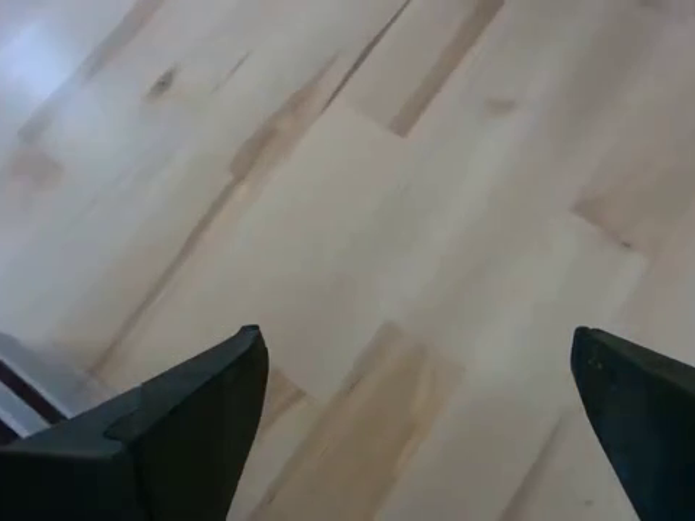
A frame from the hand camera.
**For my depth test, please say which of point (217, 384) and point (225, 280) is the farther object.**
Point (225, 280)

**Tell me the distance between point (304, 443) and point (335, 482). I need it in metres. Round it.**
Around 0.02 metres

**camera to point (304, 443) distance pls
I need it in metres. Round it.**
Around 0.21 metres

**What's the camera depth reading for point (658, 466) in metres? Round it.**
Around 0.07 metres

**So how far away from us is point (89, 48) in this picture in metres? Round it.**
Around 0.27 metres

**So how far away from us is point (96, 293) in this picture in metres? Round it.**
Around 0.24 metres

**Need depth of point (335, 482) from the camera. I need it in metres. Round it.**
Around 0.20 metres

